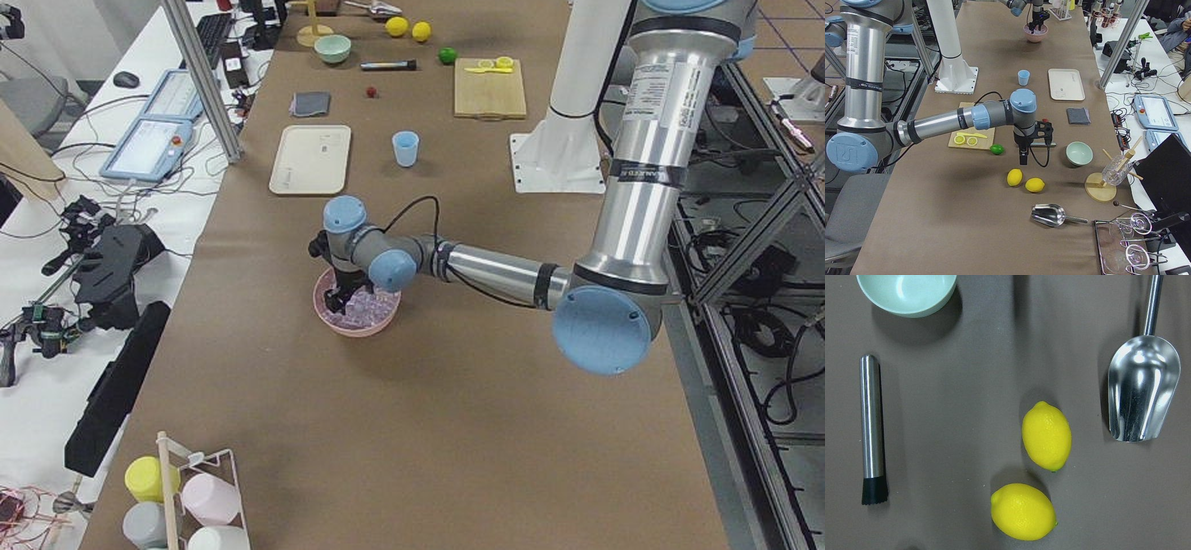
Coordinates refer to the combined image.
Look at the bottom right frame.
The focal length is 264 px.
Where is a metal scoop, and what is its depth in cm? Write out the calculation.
Location: (1142, 389)
Endpoints: (1117, 350), (1180, 371)
Size in pixels = √((1180 - 1117)² + (371 - 350)²) = 66 px
Real size ≈ 9.1 cm
Depth = focal length · real size / size in pixels = 264 · 9.1 / 66 = 36.4 cm
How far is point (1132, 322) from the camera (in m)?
0.403
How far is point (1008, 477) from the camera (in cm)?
38.2
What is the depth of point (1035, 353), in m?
0.397
